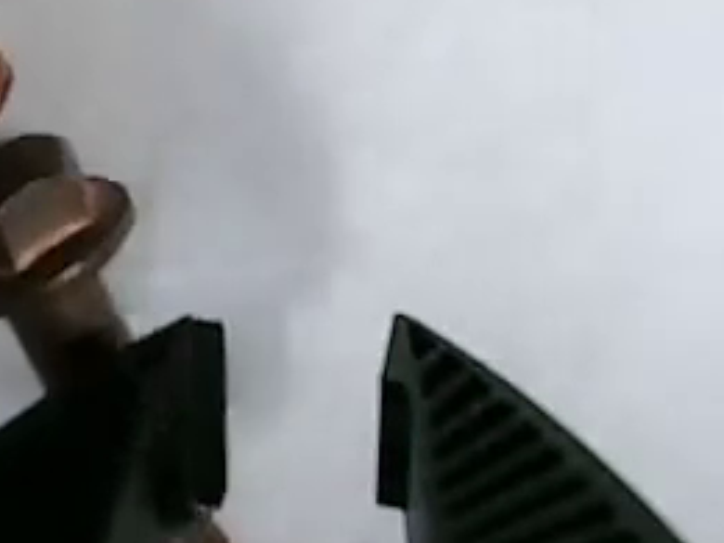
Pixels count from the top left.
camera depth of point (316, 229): 149 millimetres
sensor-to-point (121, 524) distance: 106 millimetres
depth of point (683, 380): 168 millimetres
